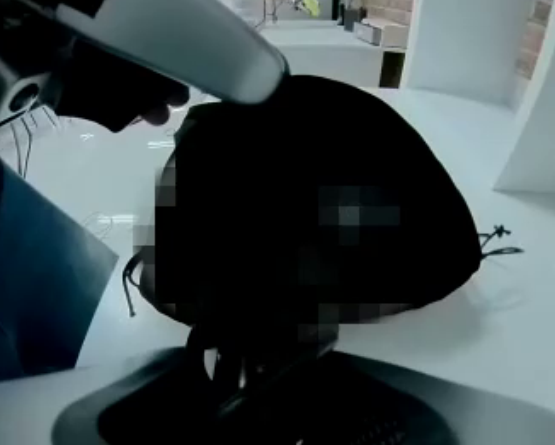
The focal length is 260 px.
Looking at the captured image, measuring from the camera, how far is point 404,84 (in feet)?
1.35

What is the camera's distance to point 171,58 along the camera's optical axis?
6.3cm

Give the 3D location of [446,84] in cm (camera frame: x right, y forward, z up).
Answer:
(31.2, 39.3, 25.1)

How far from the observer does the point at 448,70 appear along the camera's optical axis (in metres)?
0.38

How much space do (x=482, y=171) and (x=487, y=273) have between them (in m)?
0.15

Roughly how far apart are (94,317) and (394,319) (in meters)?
0.22

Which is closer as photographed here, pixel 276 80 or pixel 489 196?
pixel 276 80

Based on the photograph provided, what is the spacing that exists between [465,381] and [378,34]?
112.1 cm

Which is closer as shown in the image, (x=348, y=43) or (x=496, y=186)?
(x=496, y=186)

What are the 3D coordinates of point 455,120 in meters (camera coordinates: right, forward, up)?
(0.273, 0.337, 0.155)

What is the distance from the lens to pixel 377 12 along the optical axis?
1116 millimetres

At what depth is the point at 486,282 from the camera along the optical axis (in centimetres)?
17.1

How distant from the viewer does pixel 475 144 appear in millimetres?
293

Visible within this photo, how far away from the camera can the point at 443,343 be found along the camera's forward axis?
5.72 inches

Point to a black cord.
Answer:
[128, 282]

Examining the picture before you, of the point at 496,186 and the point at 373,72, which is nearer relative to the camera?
the point at 496,186

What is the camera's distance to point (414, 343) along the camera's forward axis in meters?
0.15
